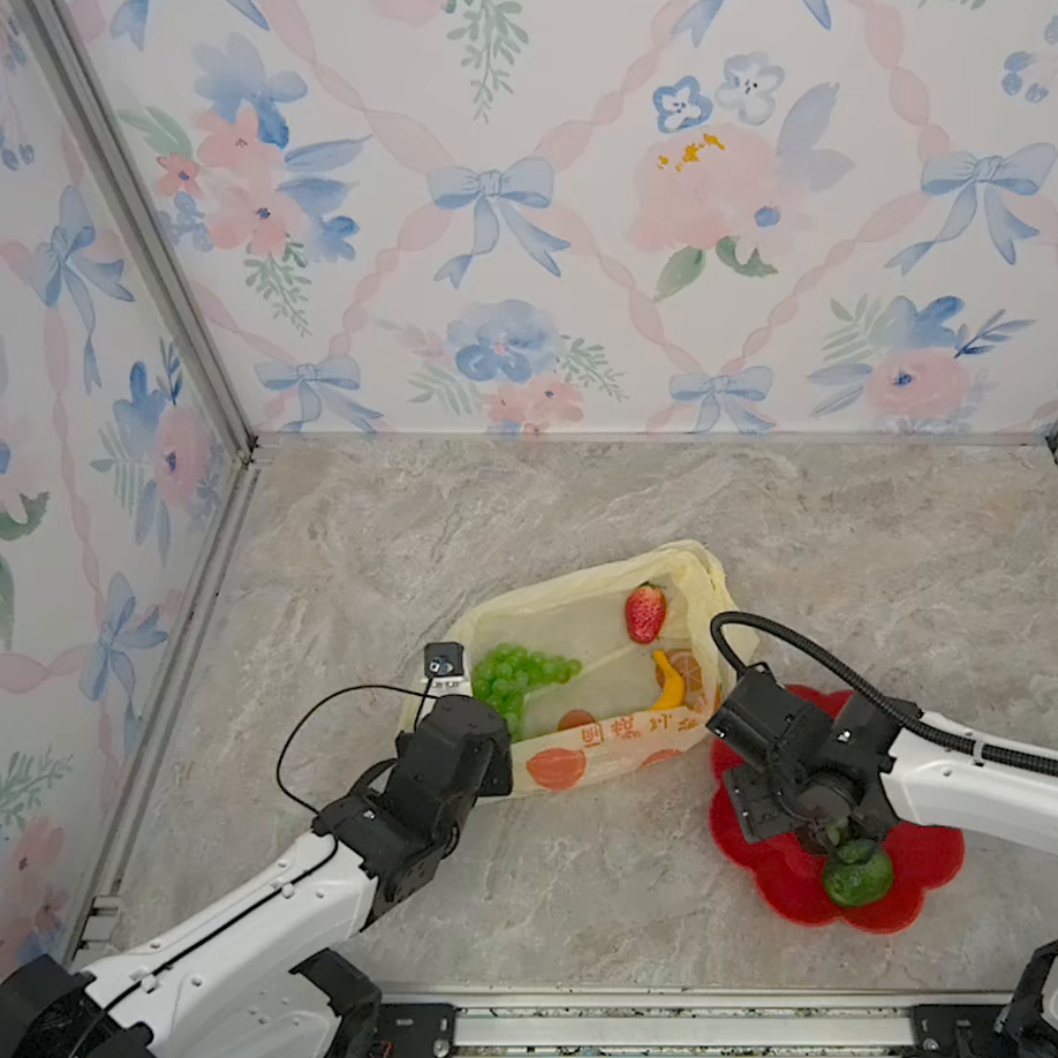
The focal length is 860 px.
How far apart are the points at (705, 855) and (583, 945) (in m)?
0.147
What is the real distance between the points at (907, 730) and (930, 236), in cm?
68.2
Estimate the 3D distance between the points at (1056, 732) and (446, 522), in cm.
76.7
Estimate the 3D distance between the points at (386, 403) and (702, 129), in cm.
56.7
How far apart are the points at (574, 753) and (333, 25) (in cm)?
75.8
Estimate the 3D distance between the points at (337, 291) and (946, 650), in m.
0.864
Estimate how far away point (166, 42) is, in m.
0.853
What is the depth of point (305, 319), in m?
1.116
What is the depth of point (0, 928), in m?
0.774
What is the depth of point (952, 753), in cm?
55.9
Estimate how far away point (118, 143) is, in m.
0.913
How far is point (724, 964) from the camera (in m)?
0.807
